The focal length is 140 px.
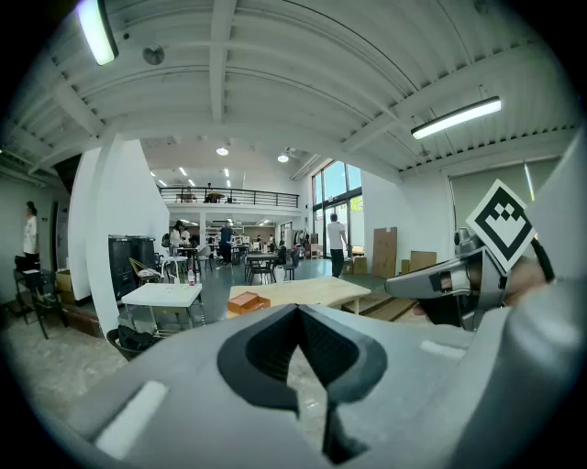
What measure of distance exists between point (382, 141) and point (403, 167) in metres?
1.224

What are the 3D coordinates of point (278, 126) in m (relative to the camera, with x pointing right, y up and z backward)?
(-0.221, 1.448, -1.527)

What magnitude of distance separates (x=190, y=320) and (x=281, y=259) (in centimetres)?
238.6

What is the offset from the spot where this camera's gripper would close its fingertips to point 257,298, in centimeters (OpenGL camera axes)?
(-32.9, -46.4, -98.5)

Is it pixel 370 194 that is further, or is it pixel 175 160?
pixel 175 160

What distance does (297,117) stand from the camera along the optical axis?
146.0 centimetres

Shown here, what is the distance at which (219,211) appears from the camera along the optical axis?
520.9 centimetres

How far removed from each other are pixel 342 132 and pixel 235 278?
11.998 feet

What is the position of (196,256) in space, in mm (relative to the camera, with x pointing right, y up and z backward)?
(-2736, -526, -3367)

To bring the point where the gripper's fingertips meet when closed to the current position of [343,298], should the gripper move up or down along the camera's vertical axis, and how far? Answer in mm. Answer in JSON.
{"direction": "down", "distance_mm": 518}

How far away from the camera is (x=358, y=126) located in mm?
1557

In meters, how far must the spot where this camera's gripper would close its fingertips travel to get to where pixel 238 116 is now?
2.071

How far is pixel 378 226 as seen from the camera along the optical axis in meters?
3.400

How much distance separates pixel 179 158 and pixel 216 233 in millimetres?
4333

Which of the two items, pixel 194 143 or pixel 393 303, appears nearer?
pixel 393 303

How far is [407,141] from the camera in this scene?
1618 millimetres

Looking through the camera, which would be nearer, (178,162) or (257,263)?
(257,263)

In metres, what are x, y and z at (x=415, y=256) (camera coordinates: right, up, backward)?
(2.660, -0.421, -2.511)

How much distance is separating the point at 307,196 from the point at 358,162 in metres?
3.970

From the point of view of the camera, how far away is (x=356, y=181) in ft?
14.449

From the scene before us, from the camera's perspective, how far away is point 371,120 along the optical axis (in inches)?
54.32

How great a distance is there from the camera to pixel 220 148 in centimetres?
491.3

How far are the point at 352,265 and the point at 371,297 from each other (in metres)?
1.397

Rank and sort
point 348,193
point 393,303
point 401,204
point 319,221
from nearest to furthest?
point 393,303
point 401,204
point 348,193
point 319,221

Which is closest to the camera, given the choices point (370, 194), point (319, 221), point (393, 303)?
point (393, 303)

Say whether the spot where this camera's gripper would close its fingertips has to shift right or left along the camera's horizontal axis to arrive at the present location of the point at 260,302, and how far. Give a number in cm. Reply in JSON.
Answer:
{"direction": "left", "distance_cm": 30.9}

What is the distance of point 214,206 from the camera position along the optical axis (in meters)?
5.127
